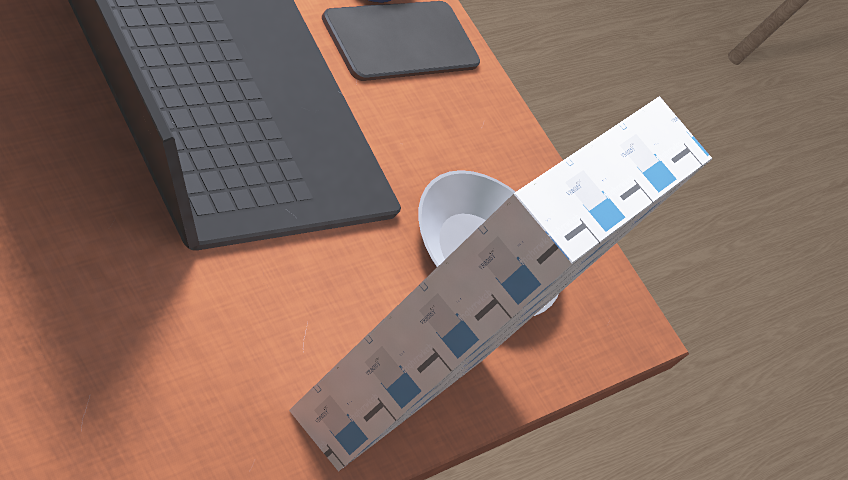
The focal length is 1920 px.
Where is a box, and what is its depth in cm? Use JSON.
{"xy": [500, 279], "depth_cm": 121.8}
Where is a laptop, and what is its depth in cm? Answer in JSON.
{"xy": [236, 118], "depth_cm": 149.1}
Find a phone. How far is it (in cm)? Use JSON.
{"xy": [400, 40], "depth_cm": 165.8}
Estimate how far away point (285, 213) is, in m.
1.465
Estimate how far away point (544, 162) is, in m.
1.689
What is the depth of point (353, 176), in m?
1.529
